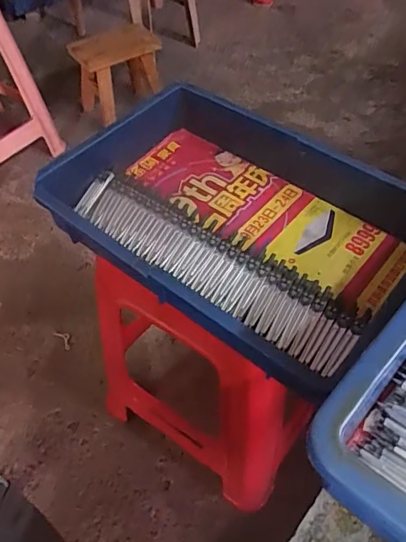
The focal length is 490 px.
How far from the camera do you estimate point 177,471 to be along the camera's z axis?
2.903 ft

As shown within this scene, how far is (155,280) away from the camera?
50.1 cm

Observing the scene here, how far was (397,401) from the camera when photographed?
0.281 metres

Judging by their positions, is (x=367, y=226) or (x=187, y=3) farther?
(x=187, y=3)

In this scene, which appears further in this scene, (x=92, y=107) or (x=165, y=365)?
(x=92, y=107)

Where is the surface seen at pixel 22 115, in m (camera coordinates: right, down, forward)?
(-0.553, -0.478, 1.525)

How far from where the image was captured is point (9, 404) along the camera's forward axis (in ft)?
3.272

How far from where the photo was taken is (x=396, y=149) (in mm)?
1443

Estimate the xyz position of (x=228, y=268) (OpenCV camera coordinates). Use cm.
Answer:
(3.0, -0.3, 55.8)

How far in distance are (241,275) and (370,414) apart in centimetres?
27.6

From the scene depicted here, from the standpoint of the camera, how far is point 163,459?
0.900 metres

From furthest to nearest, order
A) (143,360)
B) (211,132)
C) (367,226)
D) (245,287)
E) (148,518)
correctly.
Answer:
(143,360)
(148,518)
(211,132)
(367,226)
(245,287)

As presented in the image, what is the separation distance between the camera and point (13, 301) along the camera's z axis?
112.4 cm

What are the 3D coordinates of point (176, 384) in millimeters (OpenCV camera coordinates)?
(-55, 234, 1003)

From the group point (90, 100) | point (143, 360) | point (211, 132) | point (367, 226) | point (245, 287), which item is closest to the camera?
point (245, 287)

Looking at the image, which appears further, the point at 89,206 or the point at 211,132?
the point at 211,132

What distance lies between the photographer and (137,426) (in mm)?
931

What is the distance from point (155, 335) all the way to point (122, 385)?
0.773 feet

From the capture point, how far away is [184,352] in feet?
3.409

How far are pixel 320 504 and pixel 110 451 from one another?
717mm

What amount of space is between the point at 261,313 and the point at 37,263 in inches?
31.95

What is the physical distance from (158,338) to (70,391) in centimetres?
20.8

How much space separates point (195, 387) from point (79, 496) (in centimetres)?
28.4
